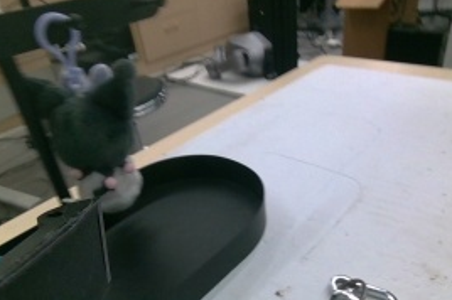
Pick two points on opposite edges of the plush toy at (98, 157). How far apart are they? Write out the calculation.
True span ~ 10.7 cm
Opposite edges: (82, 80), (110, 212)
Span in the image = sqrt((110 - 82)**2 + (212 - 80)**2) = 135 px
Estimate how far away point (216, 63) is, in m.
2.470
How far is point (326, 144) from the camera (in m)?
0.444
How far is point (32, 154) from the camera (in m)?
1.970
